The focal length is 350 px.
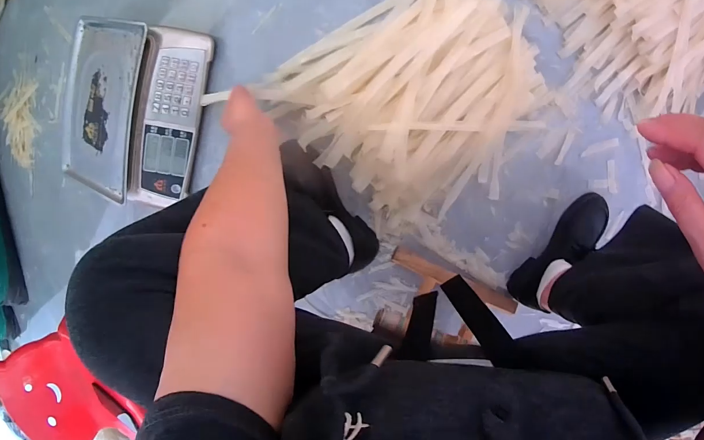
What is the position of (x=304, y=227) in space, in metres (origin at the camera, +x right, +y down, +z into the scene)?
(-0.065, 0.011, 0.481)

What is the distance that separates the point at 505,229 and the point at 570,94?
272mm

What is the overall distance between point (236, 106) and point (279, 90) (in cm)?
9.4

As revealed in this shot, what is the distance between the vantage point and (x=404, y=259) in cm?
62.2

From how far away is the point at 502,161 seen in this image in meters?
0.548

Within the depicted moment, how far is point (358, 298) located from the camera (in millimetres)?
694

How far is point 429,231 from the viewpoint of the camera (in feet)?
2.010

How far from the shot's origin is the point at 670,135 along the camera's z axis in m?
0.136

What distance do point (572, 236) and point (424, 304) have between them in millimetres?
337

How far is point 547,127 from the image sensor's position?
1.711 ft

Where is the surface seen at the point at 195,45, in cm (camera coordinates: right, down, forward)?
(-29.3, -29.5, 53.3)

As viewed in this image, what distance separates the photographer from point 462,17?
0.430 m

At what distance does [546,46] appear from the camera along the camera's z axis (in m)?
0.487

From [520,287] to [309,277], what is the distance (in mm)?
377

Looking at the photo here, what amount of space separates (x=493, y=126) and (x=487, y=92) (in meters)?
0.054

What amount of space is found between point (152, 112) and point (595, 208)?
835 millimetres

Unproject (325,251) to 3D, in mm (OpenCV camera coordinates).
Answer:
(-37, 45, 500)

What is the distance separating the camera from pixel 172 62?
0.529 m
